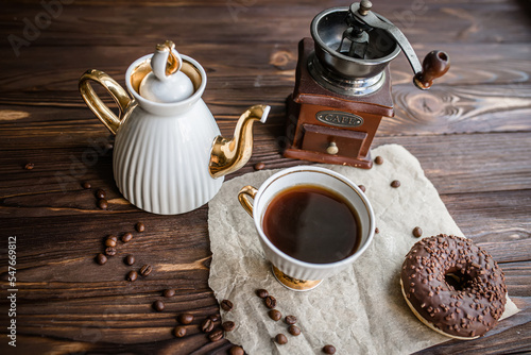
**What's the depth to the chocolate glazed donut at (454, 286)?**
Depth: 0.601 meters.

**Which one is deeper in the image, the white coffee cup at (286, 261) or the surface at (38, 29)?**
It's the surface at (38, 29).

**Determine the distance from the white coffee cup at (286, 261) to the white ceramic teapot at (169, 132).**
Roughly 0.142 meters in a straight line.

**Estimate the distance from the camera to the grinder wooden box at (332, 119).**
I'd say 0.641 meters.

